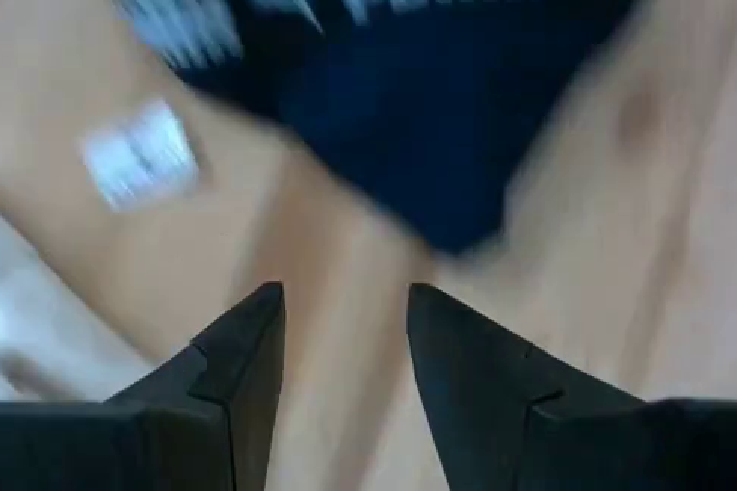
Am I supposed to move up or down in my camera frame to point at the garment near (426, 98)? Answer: up
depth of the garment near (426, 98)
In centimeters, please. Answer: approximately 22.4 centimeters
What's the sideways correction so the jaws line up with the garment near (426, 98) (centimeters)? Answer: 4.4 centimeters to the right
